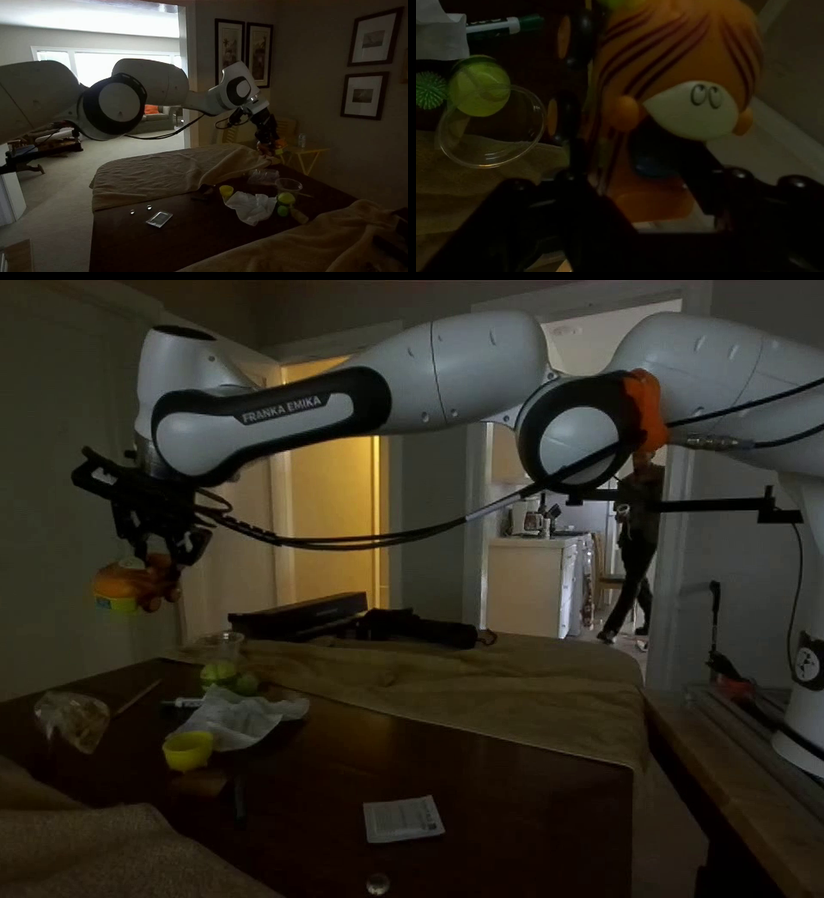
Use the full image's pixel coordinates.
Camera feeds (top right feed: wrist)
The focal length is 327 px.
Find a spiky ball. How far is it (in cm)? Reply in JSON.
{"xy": [428, 90], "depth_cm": 32.9}
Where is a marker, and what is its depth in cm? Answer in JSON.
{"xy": [495, 28], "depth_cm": 33.0}
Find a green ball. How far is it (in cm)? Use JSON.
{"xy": [480, 91], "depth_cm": 31.3}
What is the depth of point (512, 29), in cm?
33.8
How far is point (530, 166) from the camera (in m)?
0.49
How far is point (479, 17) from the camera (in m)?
0.33
